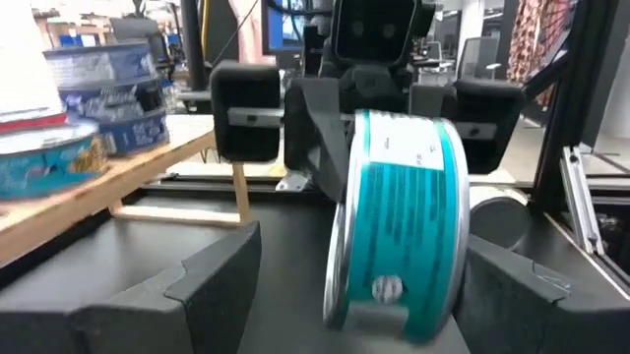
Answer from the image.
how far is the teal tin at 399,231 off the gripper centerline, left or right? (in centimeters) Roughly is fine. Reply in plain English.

To line the gripper up with the teal tin at 399,231, it needs to move 1 centimeter to the right.

